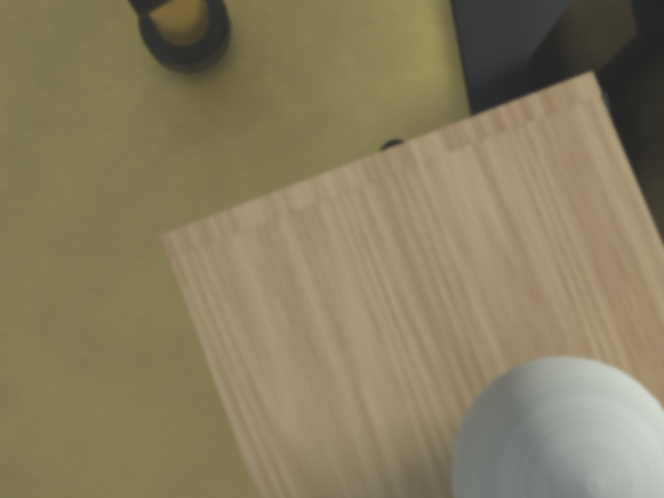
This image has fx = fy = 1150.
Input: Let me know the depth of the ball located at (567, 474). (Unit: centimetres) No need to be exact. Don't use digits.
Output: Thirty centimetres.
Input: Range to pixel (161, 30) in centimetres? No need to be exact. Don't use digits.
Output: Eighty-four centimetres.
Input: Could you estimate how far pixel (469, 152) is from the camera in centimetres? No need to be exact. Don't use digits.
Output: Thirty-eight centimetres.
